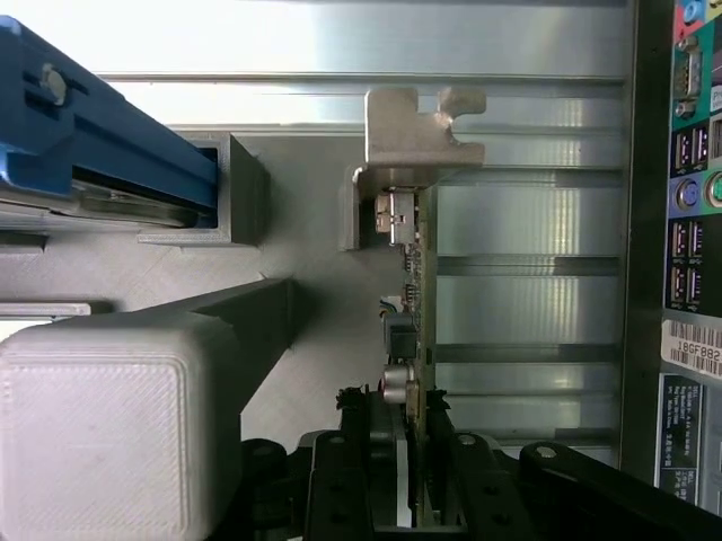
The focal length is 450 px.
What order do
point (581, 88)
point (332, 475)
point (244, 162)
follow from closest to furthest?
1. point (332, 475)
2. point (244, 162)
3. point (581, 88)

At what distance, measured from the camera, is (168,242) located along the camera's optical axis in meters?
0.158

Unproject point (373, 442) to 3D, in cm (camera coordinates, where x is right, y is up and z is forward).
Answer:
(0.4, -4.4, 11.8)

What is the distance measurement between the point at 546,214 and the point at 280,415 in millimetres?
147

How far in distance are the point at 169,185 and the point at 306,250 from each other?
0.082 metres

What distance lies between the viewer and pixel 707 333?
0.158m

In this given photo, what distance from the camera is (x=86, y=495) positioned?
5.4cm

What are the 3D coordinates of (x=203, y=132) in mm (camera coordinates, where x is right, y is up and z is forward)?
(-68, 63, 193)

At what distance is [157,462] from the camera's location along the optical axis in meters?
0.054

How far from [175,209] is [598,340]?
0.181 meters

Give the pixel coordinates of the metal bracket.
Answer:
(412, 131)

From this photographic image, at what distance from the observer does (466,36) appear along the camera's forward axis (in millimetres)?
191

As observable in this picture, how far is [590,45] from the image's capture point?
0.623 feet

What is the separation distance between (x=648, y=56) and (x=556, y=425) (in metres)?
0.160

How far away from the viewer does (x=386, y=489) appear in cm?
11.4

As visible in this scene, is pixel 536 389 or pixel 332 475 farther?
pixel 536 389

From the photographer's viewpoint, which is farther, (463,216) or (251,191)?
(463,216)

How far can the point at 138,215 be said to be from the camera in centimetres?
12.1
